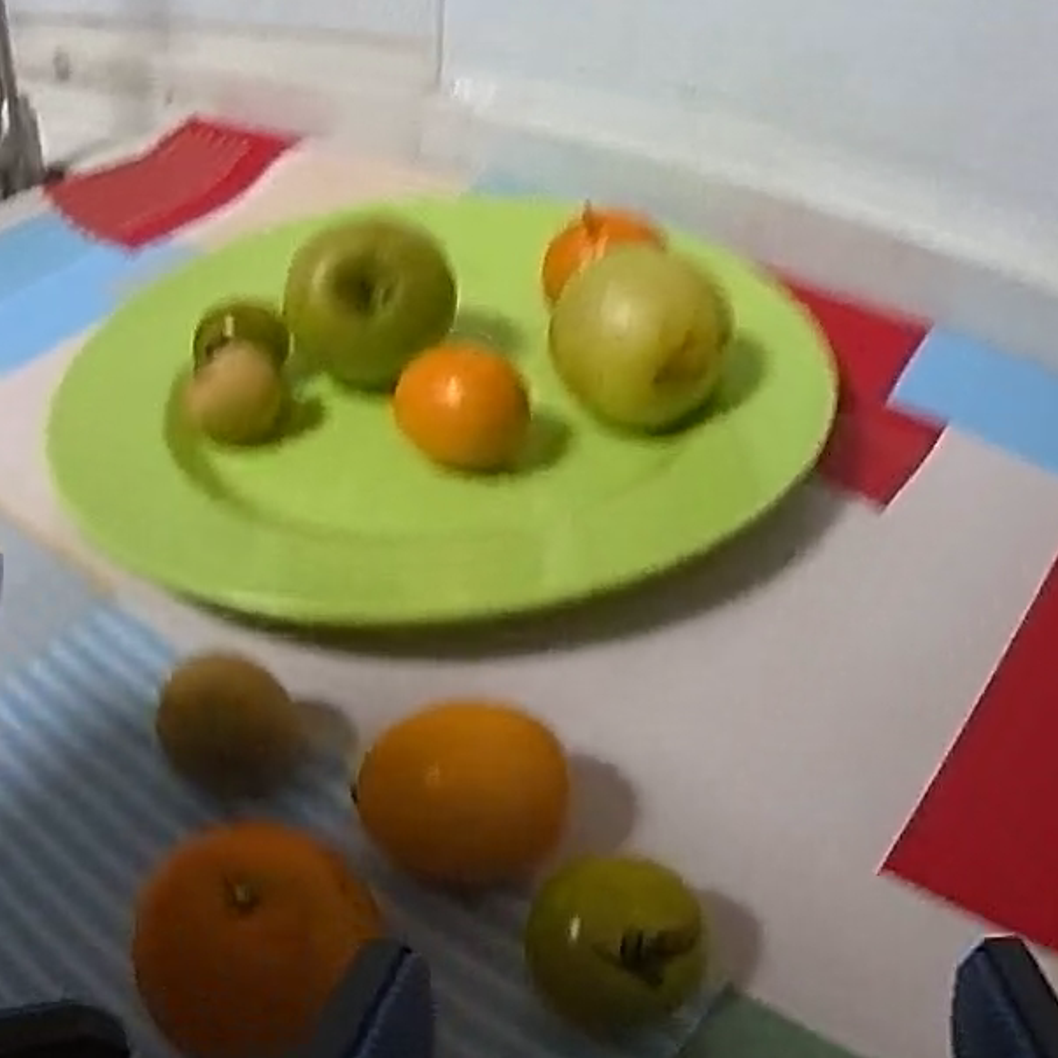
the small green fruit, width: 29 mm.
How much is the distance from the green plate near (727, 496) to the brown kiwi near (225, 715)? 123 mm.
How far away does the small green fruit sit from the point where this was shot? 159 mm.
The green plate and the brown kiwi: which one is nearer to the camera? The brown kiwi.
